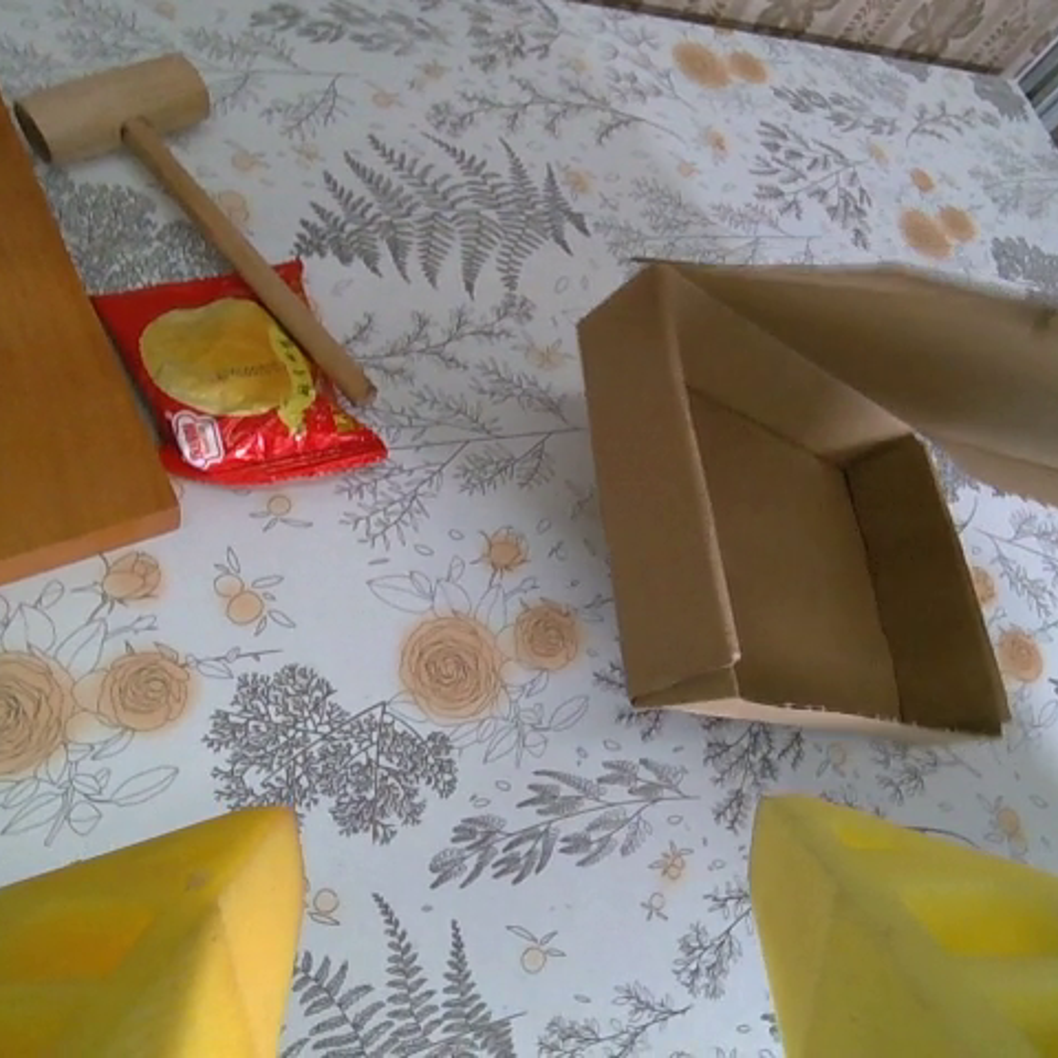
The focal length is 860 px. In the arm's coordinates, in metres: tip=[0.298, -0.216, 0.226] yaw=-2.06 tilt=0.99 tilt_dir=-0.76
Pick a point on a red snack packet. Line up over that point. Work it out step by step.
Red snack packet: at (241, 375)
Where the gripper would land: (280, 937)
Error right in the picture ≈ -0.038 m
Error up in the picture ≈ 0.182 m
Picture right, in the arm's axes = (cos(yaw), sin(yaw)) = (cos(-2.06), sin(-2.06)) = (-0.470, -0.883)
Picture up, in the arm's axes = (-sin(yaw), cos(yaw)) = (0.883, -0.470)
Move = error right · picture right + error up · picture up = -0.038 · (-0.470, -0.883) + 0.182 · (0.883, -0.470) = (0.179, -0.052) m
Target = tip + move = (0.298, -0.216) + (0.179, -0.052) = (0.477, -0.268) m
Length of the move = √(0.179² + (-0.052)²) = 0.186 m
Lined up to begin with (within 0.02 m)? 0.186 ≥ 0.02, so no
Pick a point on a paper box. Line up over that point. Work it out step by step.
Paper box: at (792, 552)
Where the gripper would land: (280, 937)
Error right in the picture ≈ 0.196 m
Error up in the picture ≈ 0.151 m
Picture right, in the arm's axes = (cos(yaw), sin(yaw)) = (cos(-2.06), sin(-2.06)) = (-0.470, -0.883)
Picture up, in the arm's axes = (-sin(yaw), cos(yaw)) = (0.883, -0.470)
Move = error right · picture right + error up · picture up = 0.196 · (-0.470, -0.883) + 0.151 · (0.883, -0.470) = (0.041, -0.244) m
Target = tip + move = (0.298, -0.216) + (0.041, -0.244) = (0.339, -0.460) m
Length of the move = √(0.041² + (-0.244)²) = 0.247 m
Lined up to begin with (within 0.02 m)? 0.247 ≥ 0.02, so no
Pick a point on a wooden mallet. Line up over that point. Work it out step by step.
Wooden mallet: at (122, 109)
Where the gripper would land: (280, 937)
Error right in the picture ≈ -0.101 m
Error up in the picture ≈ 0.298 m
Picture right, in the arm's axes = (cos(yaw), sin(yaw)) = (cos(-2.06), sin(-2.06)) = (-0.470, -0.883)
Picture up, in the arm's axes = (-sin(yaw), cos(yaw)) = (0.883, -0.470)
Move = error right · picture right + error up · picture up = -0.101 · (-0.470, -0.883) + 0.298 · (0.883, -0.470) = (0.311, -0.051) m
Target = tip + move = (0.298, -0.216) + (0.311, -0.051) = (0.609, -0.267) m
Length of the move = √(0.311² + (-0.051)²) = 0.315 m
Lined up to begin with (within 0.02 m)? 0.315 ≥ 0.02, so no
